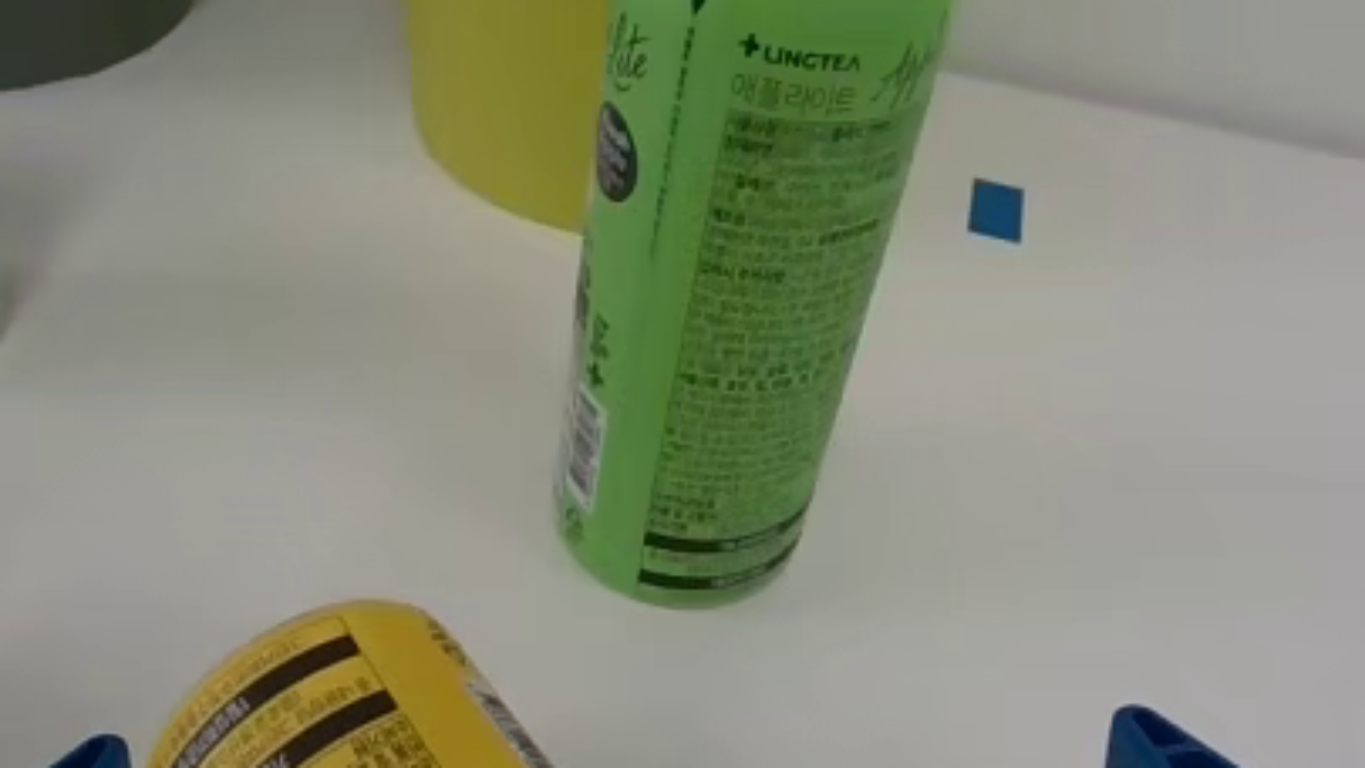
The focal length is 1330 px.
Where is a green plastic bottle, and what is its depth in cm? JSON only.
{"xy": [776, 32], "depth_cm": 22.1}
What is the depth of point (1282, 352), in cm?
43.3
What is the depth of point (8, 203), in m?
0.415
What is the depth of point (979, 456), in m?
0.377
